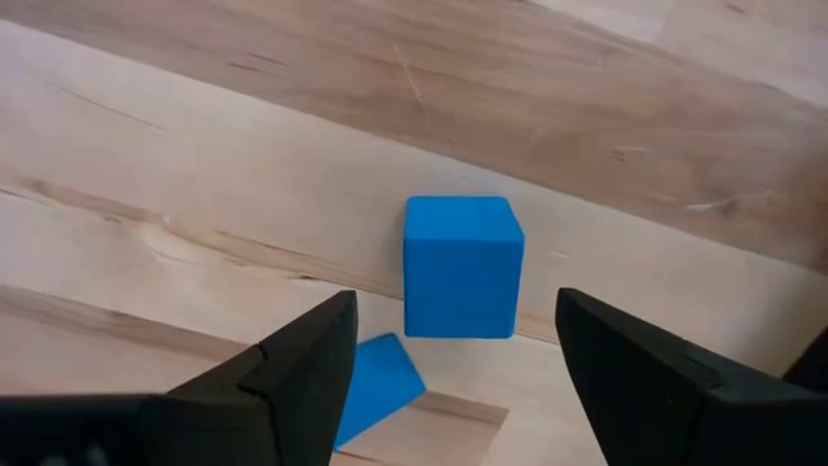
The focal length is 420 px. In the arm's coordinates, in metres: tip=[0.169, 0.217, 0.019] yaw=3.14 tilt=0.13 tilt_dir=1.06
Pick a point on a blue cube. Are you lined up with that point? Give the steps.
Blue cube: at (462, 264)
Going straight down, the gripper lands at: (462, 306)
Offset right in the picture ≈ -0.001 m
Offset up in the picture ≈ 0.013 m
Picture right, in the arm's axes = (cos(yaw), sin(yaw)) = (cos(3.14), sin(3.14)) = (-1.000, 0.002)
Picture up, in the arm's axes = (-sin(yaw), cos(yaw)) = (-0.002, -1.000)
Move = offset right × picture right + offset up × picture up = -0.001 × (-1.000, 0.002) + 0.013 × (-0.002, -1.000) = (0.001, -0.013) m
Target = tip + move = (0.169, 0.217) + (0.001, -0.013) = (0.170, 0.204) m
Length of the move = √(0.001² + (-0.013)²) = 0.013 m
Lined up (within 0.02 m)? 0.013 < 0.02, so yes
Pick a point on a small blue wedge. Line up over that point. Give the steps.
Small blue wedge: at (377, 379)
Going straight down, the gripper lands at: (462, 306)
Offset right in the picture ≈ -0.029 m
Offset up in the picture ≈ -0.048 m
Picture right, in the arm's axes = (cos(yaw), sin(yaw)) = (cos(3.14), sin(3.14)) = (-1.000, 0.002)
Picture up, in the arm's axes = (-sin(yaw), cos(yaw)) = (-0.002, -1.000)
Move = offset right × picture right + offset up × picture up = -0.029 × (-1.000, 0.002) + (-0.048) × (-0.002, -1.000) = (0.029, 0.048) m
Target = tip + move = (0.169, 0.217) + (0.029, 0.048) = (0.198, 0.265) m
Length of the move = √(0.029² + 0.048²) = 0.056 m
Lined up before the move (within 0.02 m)? 0.056 ≥ 0.02, so no
